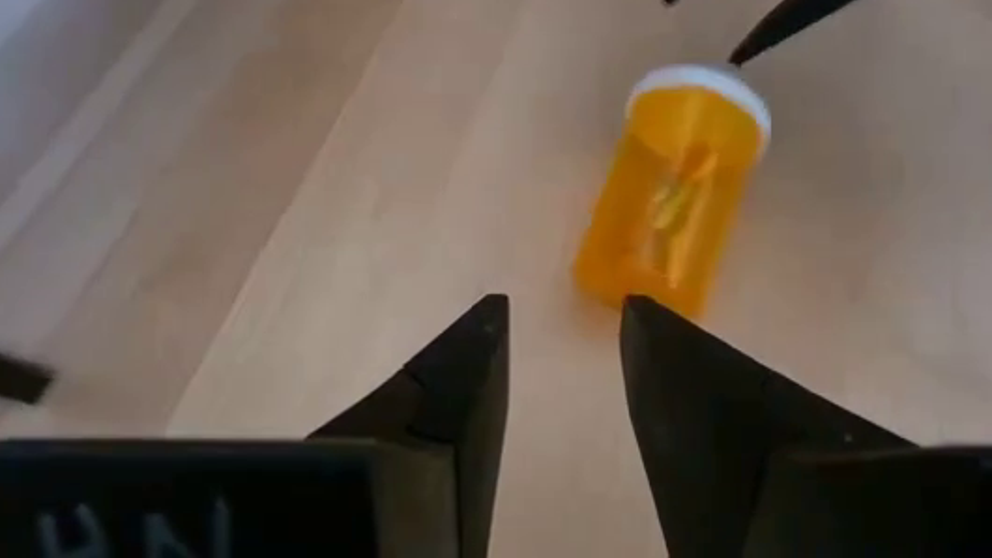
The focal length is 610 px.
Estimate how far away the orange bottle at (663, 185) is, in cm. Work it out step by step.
Real size ≈ 4.0 cm
Endpoints: (612, 168), (735, 209)
Size in pixels = √((735 - 612)² + (209 - 168)²) = 130 px
Depth = focal length × real size / size in pixels = 610 × 4.0 / 130 = 18.8 cm
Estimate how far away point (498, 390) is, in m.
0.09
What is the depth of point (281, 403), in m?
0.18
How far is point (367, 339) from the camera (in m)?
0.19
